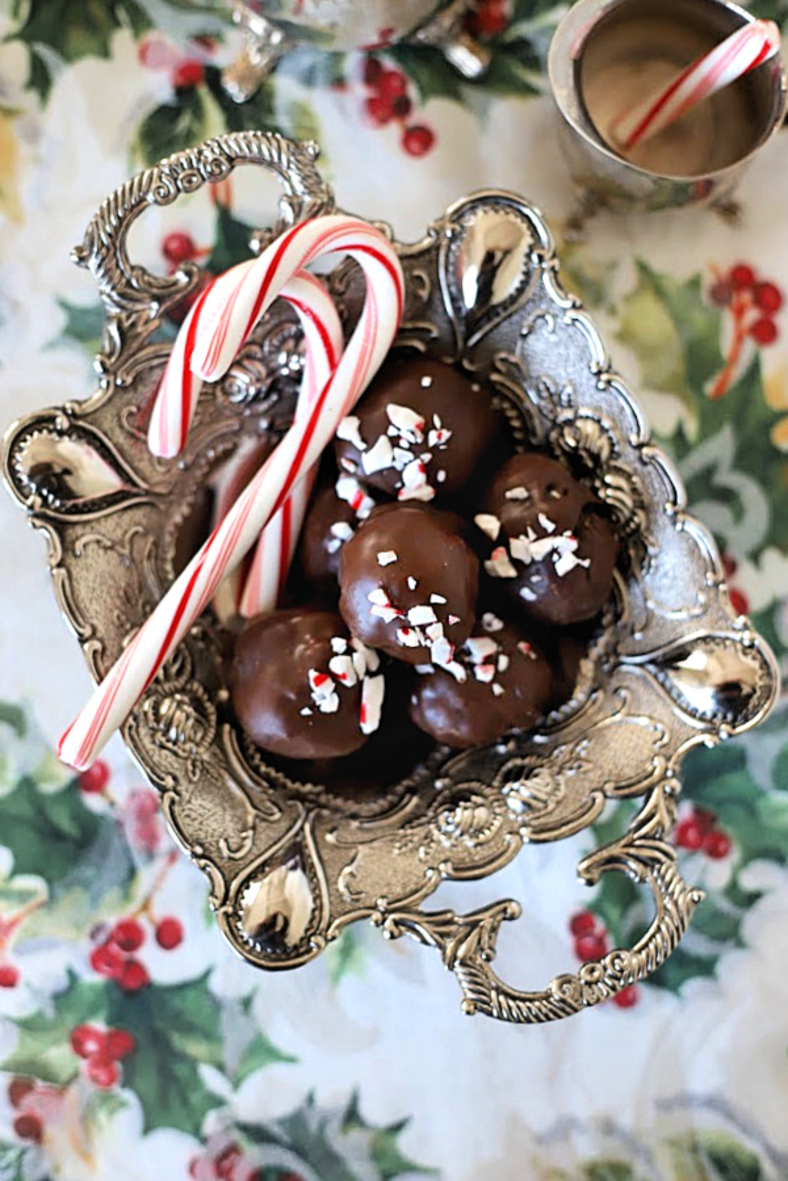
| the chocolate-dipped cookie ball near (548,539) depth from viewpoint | 36.4 centimetres |
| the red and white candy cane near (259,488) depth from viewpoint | 36.7 centimetres |
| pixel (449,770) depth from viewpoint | 38.4 centimetres |
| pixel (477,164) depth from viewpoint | 43.1 centimetres |
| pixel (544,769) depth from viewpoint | 37.6 centimetres |
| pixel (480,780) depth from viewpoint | 38.2 centimetres |
